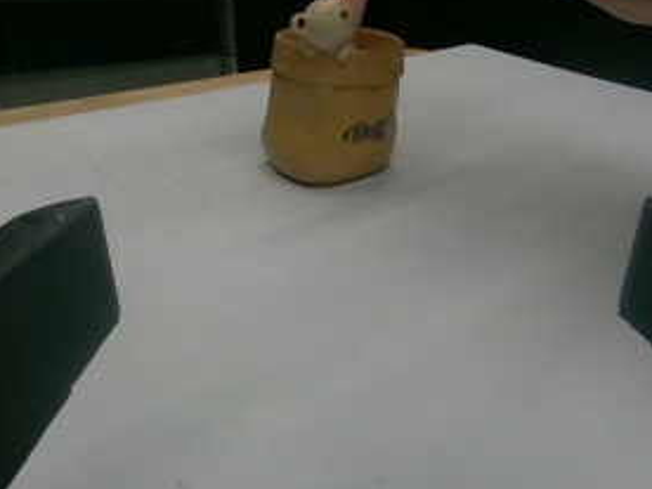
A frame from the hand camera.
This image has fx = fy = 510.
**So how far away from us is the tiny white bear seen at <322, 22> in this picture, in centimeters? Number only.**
25.3

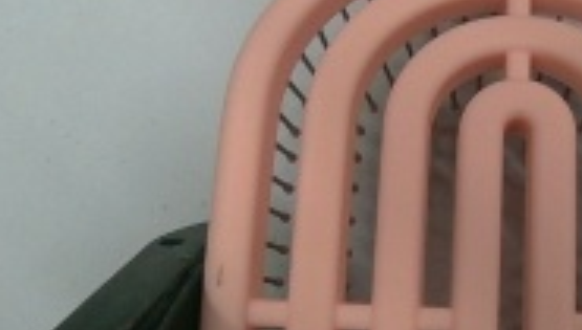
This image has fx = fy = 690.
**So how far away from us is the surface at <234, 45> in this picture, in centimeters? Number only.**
12.7

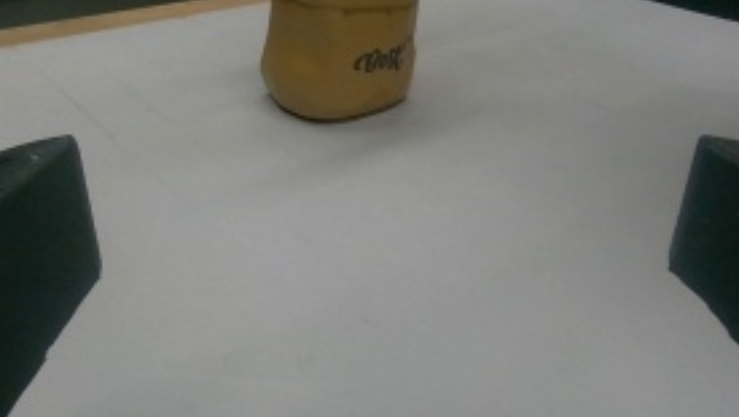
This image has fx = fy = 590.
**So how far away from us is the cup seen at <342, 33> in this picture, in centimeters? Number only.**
27.7

